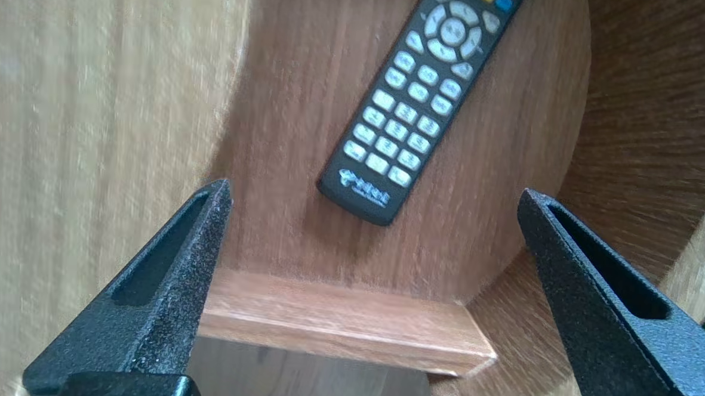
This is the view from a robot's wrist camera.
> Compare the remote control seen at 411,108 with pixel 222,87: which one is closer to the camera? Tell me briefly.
pixel 222,87
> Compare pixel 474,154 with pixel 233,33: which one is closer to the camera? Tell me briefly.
pixel 233,33
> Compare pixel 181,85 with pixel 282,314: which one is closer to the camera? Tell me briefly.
pixel 181,85
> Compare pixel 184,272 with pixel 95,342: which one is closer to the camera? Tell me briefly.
pixel 95,342
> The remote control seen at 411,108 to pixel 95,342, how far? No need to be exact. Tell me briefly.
Roughly 18 centimetres in a straight line.
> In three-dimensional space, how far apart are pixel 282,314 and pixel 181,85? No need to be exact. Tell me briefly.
Just about 12 centimetres.
